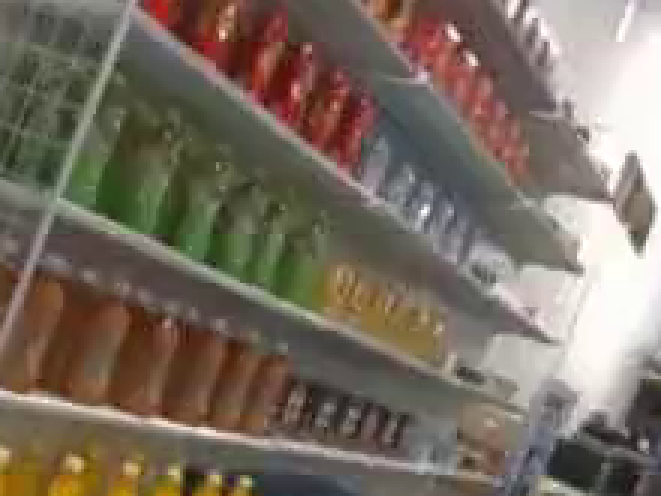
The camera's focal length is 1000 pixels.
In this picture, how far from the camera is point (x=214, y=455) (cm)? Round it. Roughly 231 cm.
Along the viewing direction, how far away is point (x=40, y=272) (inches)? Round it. 67 in from the camera.
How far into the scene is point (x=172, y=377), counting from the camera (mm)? That's 2043 mm.
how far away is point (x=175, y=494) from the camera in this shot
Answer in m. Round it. 2.12 m.
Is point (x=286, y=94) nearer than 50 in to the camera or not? No.
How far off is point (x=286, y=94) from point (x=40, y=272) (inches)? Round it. Straight line: 24 in.
